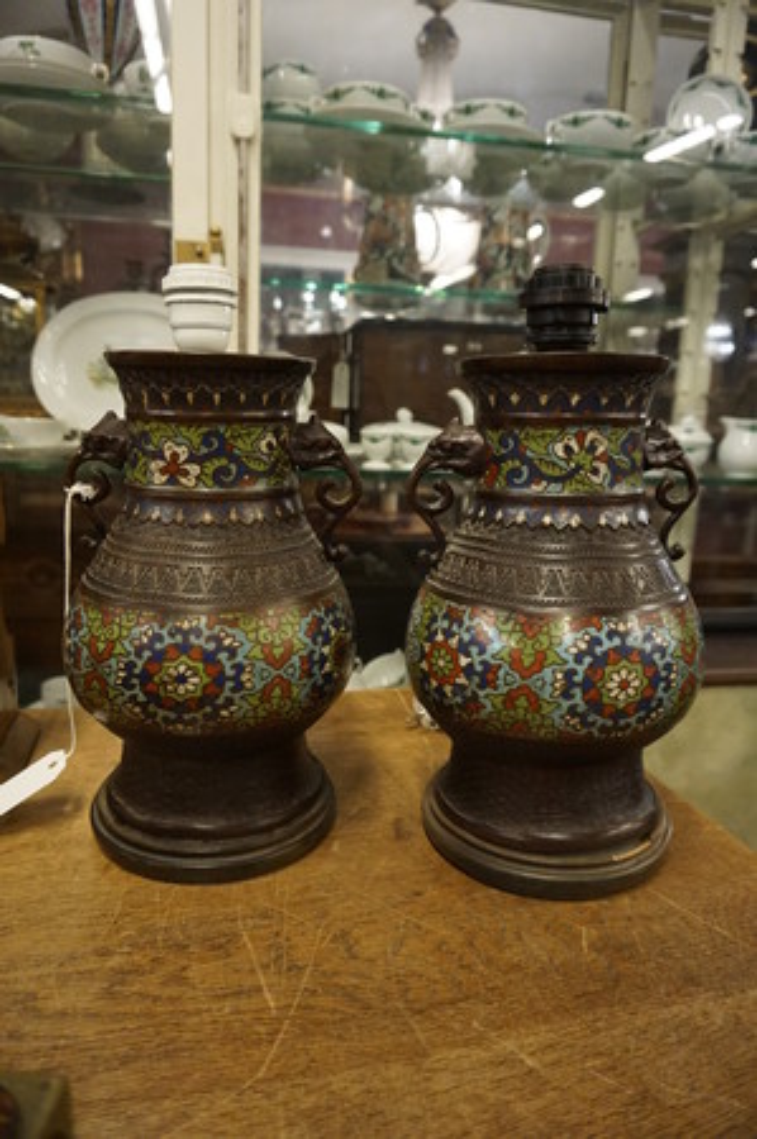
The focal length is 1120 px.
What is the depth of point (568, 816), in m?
0.672
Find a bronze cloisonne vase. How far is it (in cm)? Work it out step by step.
Position in the image: (555, 611)
Endpoints: (545, 894), (565, 267)
Size in pixels = √((565 − 545)² + (894 − 267)²) = 627 px
Physical size ≈ 37.0 cm
Distance from the camera = focal length × physical size / size in pixels = 1120 × 37.0 / 627 = 66.1 cm
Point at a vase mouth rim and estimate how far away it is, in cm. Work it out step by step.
Position in the image: (211, 363)
Endpoints: (107, 358), (315, 365)
Size in pixels = √((315 − 107)² + (365 − 358)²) = 208 px
Physical size ≈ 11.8 cm
Distance from the camera = focal length × physical size / size in pixels = 1120 × 11.8 / 208 = 63.5 cm
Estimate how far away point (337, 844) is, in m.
0.712
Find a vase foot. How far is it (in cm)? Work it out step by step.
Position in the image: (545, 864)
Endpoints: (429, 839), (654, 866)
Size in pixels = √((654 − 429)² + (866 − 839)²) = 227 px
Physical size ≈ 13.7 cm
Distance from the camera = focal length × physical size / size in pixels = 1120 × 13.7 / 227 = 67.6 cm
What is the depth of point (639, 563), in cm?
66.1
